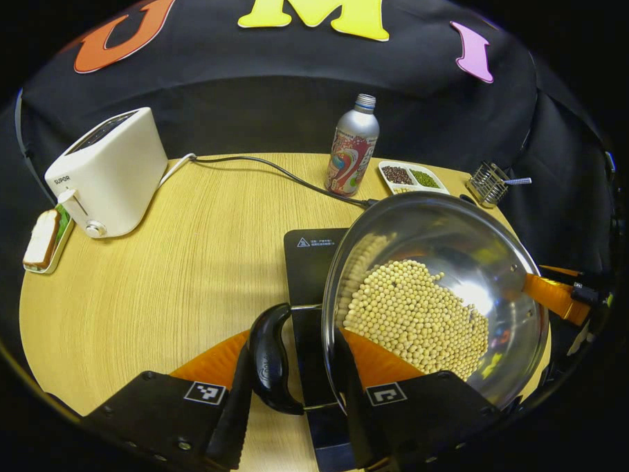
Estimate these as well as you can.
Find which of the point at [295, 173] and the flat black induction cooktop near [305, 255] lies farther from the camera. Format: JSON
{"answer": "point at [295, 173]"}
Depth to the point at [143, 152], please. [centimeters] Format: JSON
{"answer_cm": 24.8}
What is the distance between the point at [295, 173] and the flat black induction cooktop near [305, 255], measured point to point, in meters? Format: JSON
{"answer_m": 0.225}
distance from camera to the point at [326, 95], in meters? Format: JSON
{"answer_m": 0.401}
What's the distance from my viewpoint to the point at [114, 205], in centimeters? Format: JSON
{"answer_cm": 20.0}
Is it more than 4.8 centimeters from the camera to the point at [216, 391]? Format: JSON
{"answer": true}
